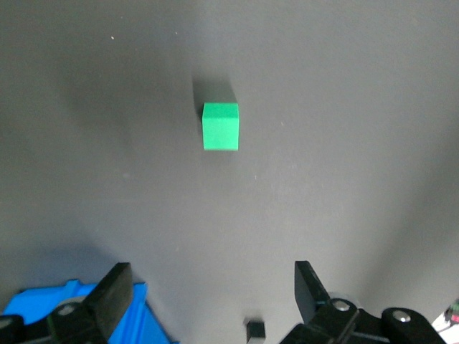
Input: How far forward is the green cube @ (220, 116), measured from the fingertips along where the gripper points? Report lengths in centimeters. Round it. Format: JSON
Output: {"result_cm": 11}
